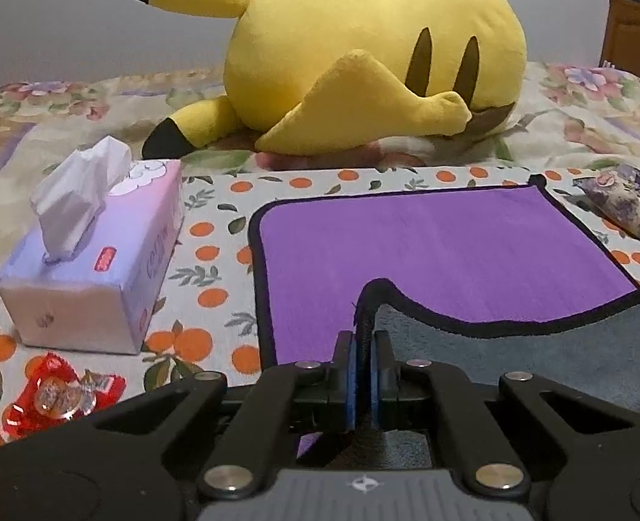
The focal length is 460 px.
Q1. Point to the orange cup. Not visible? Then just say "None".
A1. None

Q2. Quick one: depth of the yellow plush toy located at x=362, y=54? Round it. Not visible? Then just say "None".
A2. 40 centimetres

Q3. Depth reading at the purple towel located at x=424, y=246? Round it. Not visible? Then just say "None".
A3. 35 centimetres

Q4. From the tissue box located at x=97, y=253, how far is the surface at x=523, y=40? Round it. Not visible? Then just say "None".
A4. 53 centimetres

